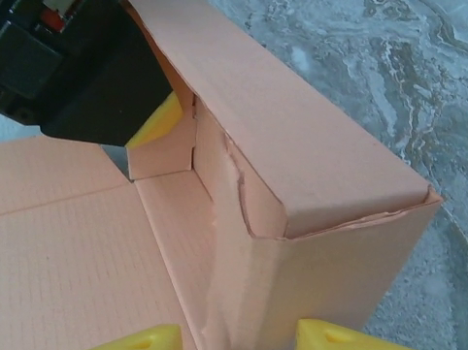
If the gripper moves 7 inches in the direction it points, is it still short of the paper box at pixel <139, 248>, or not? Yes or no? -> No
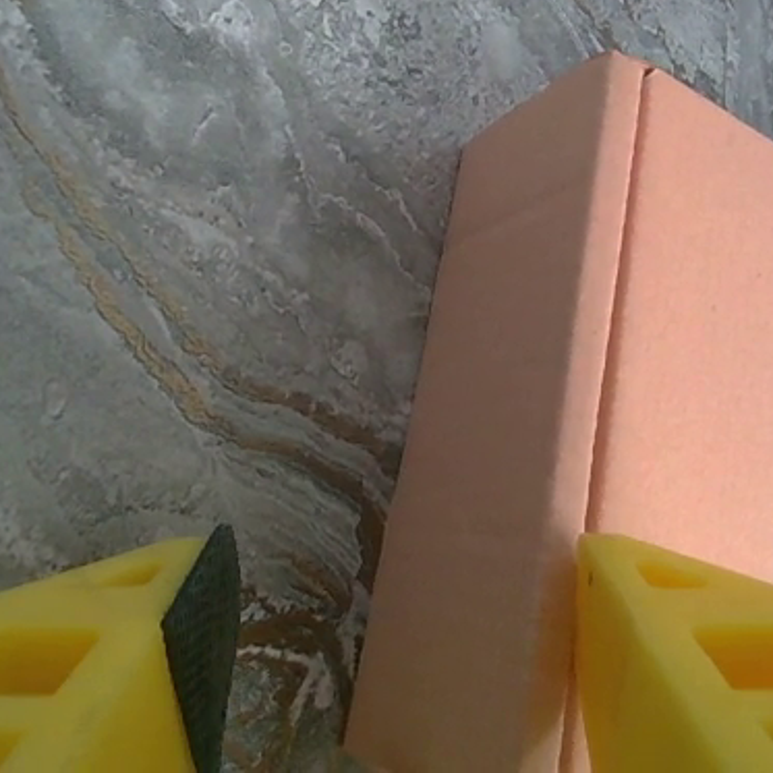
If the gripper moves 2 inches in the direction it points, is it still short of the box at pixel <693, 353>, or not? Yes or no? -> No
